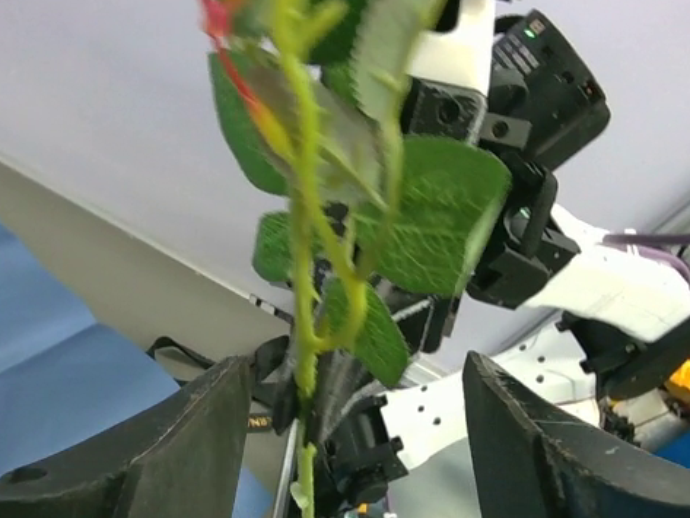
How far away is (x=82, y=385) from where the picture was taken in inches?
21.30

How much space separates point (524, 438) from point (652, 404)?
3121mm

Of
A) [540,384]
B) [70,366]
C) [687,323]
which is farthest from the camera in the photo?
[70,366]

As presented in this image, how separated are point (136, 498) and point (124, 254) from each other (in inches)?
26.81

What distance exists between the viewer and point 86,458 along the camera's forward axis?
8.0cm

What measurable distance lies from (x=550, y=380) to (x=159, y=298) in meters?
0.455

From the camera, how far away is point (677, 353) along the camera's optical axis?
1.510 feet

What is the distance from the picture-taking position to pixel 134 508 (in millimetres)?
73

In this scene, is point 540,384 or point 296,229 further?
point 540,384

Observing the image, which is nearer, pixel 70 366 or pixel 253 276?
pixel 70 366

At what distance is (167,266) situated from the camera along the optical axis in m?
0.736

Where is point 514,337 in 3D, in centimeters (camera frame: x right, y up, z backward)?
(26.1, -12.2, -87.1)

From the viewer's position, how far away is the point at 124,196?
2.517 feet

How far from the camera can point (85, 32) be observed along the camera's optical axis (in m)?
0.655

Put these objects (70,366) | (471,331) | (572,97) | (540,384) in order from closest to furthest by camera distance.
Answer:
1. (572,97)
2. (540,384)
3. (70,366)
4. (471,331)

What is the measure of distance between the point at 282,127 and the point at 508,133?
13.7 cm

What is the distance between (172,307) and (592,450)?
66.0 cm

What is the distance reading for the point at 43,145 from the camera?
2.413 ft

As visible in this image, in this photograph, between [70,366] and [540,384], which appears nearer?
[540,384]

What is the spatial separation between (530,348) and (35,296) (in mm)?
496

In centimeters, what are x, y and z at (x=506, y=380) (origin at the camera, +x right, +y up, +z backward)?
(3.5, -2.6, -12.0)

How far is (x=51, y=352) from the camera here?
553 millimetres

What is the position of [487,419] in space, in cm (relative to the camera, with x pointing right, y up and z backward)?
(3.0, -3.3, -11.6)
